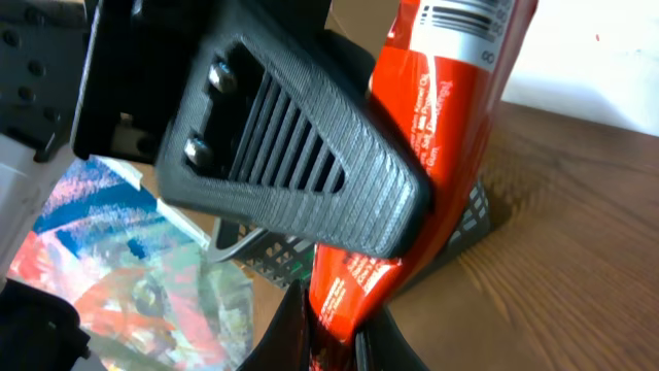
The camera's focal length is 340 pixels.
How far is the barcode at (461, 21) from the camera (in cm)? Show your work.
Actual span: about 1.4 cm
Edge pixels: (419, 21), (505, 21)
Apparent span = 505 - 419 = 86 px
Depth = focal length * actual span / apparent span = 340 * 1.4 / 86 = 5.5 cm
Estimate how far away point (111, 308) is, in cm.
93.7
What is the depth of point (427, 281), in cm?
56.7
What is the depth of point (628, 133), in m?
0.536
